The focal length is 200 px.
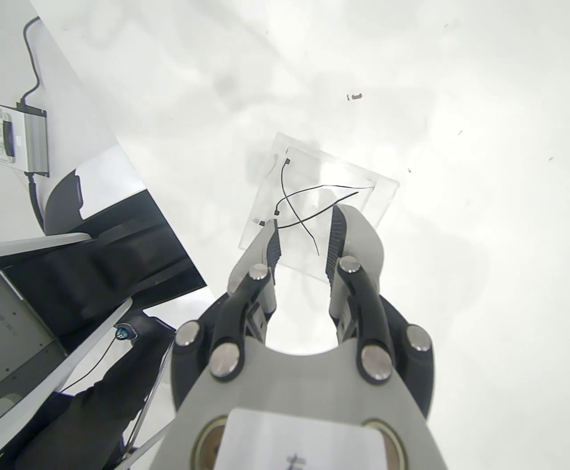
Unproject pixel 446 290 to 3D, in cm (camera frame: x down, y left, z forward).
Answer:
(6.9, -14.3, 19.5)

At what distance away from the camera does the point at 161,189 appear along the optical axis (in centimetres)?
19.4

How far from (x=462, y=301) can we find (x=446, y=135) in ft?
0.521

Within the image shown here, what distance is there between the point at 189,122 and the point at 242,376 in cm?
19.9

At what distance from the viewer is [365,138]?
17.0 centimetres

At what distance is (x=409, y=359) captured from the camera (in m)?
0.061

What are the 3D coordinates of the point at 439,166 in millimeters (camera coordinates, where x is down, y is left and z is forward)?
(-46, -118, 170)

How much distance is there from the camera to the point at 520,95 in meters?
0.153

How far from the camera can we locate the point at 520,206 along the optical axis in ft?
0.563

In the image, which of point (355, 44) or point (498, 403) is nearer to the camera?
point (355, 44)

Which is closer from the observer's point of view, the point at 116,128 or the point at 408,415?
the point at 408,415

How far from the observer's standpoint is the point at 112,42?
167 mm

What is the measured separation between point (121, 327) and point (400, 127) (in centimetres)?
88.2

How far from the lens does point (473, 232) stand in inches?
7.09

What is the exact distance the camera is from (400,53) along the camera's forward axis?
0.503 ft

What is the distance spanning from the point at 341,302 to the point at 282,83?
0.569ft

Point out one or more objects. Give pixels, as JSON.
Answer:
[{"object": "shallow clear tray", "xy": [347, 172]}]

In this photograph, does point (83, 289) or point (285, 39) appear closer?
point (285, 39)
